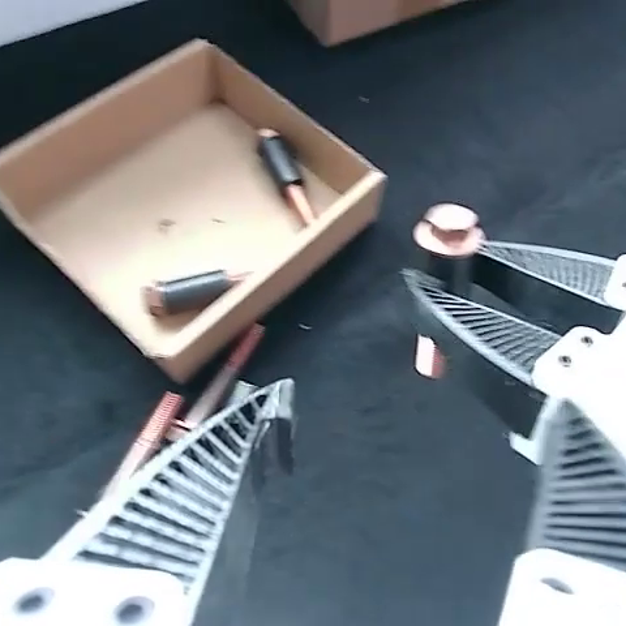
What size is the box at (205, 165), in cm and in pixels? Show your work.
Actual span ≈ 15.3 cm
Edge pixels: (73, 281), (283, 97)
Span in pixels = √((283 − 73)² + (281 − 97)²) = 279 px
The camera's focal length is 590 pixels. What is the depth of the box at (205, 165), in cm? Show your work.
Distance = focal length × actual span / span in pixels = 590 × 15.3 / 279 = 32.4 cm
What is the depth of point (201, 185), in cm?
35.1
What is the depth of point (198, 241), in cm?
33.3
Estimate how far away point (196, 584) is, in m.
0.08
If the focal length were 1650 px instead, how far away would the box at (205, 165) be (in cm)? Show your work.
Distance = focal length × actual span / span in pixels = 1650 × 15.3 / 279 = 90.5 cm
